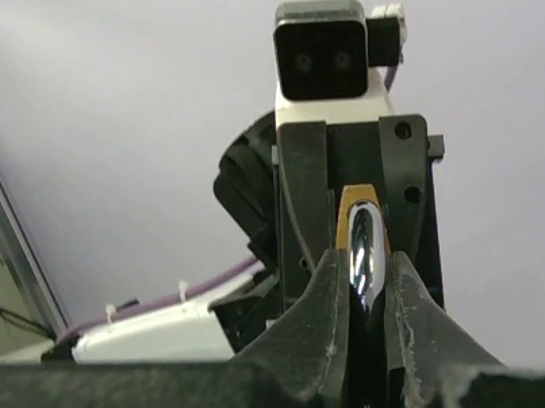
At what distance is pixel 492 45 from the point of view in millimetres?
713

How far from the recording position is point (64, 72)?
0.78 metres

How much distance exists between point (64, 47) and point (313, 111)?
1.953ft

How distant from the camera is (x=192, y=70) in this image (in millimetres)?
764

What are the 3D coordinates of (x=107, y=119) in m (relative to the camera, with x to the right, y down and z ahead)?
(-0.204, -0.108, 0.786)

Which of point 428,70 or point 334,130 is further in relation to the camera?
point 428,70

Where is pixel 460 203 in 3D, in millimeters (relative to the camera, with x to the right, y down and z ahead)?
(250, -1, 748)

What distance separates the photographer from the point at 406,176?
0.753 feet

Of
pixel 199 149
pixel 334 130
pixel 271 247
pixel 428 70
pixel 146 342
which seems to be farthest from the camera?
pixel 199 149

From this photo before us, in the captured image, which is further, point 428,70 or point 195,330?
point 428,70

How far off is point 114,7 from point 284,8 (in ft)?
1.84

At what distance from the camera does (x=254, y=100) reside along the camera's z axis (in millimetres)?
760

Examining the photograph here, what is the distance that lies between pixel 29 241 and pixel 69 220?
59mm

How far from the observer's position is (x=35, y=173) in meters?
0.81

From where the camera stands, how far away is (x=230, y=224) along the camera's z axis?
78.8 centimetres

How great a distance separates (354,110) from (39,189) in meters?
0.64

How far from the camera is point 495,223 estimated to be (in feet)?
2.45

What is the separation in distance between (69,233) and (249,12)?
368 mm

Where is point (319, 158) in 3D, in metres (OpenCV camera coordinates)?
(0.020, -0.019, 0.240)

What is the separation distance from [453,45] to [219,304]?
1.649ft

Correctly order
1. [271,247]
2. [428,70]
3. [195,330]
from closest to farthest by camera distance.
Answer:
[271,247], [195,330], [428,70]

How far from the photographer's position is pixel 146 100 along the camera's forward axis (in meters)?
0.78
